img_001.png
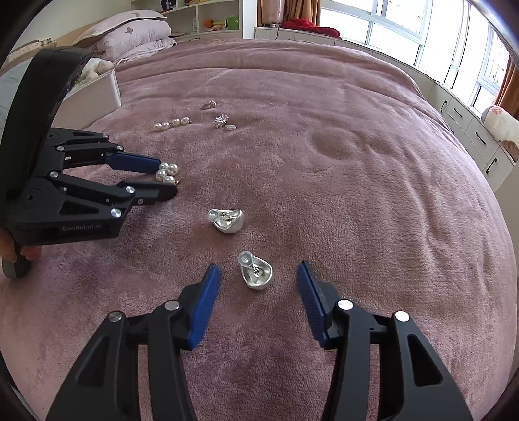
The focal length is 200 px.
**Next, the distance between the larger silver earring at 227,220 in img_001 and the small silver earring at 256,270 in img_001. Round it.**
about 0.04 meters

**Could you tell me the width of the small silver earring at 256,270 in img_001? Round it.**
about 0.02 meters

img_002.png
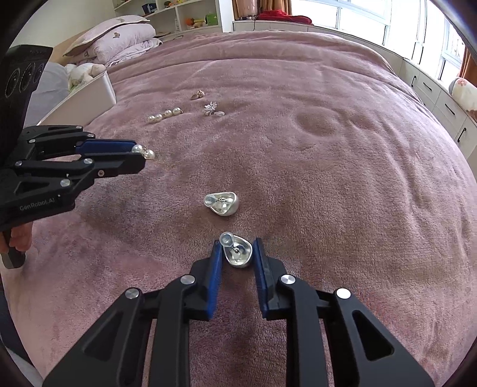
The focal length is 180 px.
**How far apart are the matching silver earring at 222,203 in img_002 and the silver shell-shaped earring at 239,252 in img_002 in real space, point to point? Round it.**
about 0.04 meters

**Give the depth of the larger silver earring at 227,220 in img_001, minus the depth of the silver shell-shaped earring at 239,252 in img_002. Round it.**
0.02 meters

